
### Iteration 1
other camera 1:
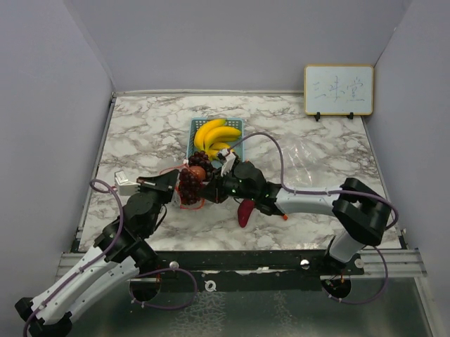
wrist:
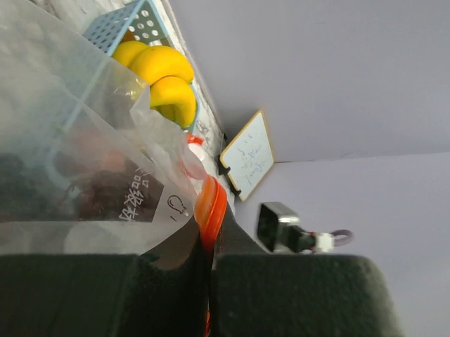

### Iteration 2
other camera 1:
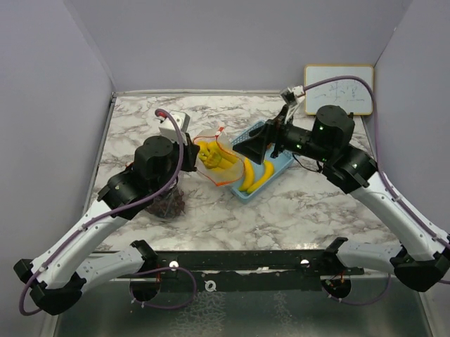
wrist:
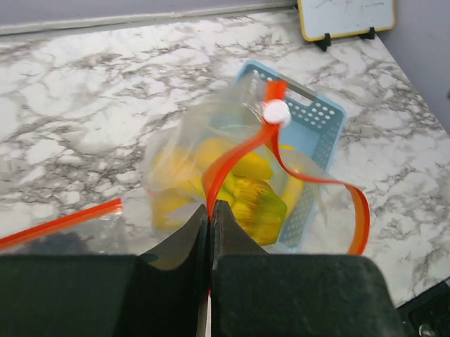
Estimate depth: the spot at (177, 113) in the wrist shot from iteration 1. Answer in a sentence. From where the picture was taken, the spot at (177, 113) in the wrist shot from iteration 1 is about 41.9 cm away.
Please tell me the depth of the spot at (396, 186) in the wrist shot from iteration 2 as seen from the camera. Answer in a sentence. Along the camera's viewing axis, the spot at (396, 186) in the wrist shot from iteration 2 is 56.2 cm out.
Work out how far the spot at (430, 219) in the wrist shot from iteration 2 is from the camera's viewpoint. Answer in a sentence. Along the camera's viewing axis, the spot at (430, 219) in the wrist shot from iteration 2 is 54.7 cm out.
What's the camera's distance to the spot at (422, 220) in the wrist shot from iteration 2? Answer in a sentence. The spot at (422, 220) in the wrist shot from iteration 2 is at a depth of 54.3 cm.
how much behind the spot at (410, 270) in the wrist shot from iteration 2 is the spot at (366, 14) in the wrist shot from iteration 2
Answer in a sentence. The spot at (366, 14) in the wrist shot from iteration 2 sits deeper in the scene than the spot at (410, 270) in the wrist shot from iteration 2, by 19.3 cm.
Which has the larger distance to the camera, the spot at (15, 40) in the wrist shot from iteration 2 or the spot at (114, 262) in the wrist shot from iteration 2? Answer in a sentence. Measured from the camera, the farther of the spot at (15, 40) in the wrist shot from iteration 2 and the spot at (114, 262) in the wrist shot from iteration 2 is the spot at (15, 40) in the wrist shot from iteration 2.
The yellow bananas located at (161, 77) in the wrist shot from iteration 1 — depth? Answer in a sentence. The distance from the camera to the yellow bananas located at (161, 77) in the wrist shot from iteration 1 comes out to 34.5 cm.
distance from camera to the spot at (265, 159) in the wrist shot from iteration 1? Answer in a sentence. Judging by eye, the spot at (265, 159) in the wrist shot from iteration 1 is 101.7 cm from the camera.
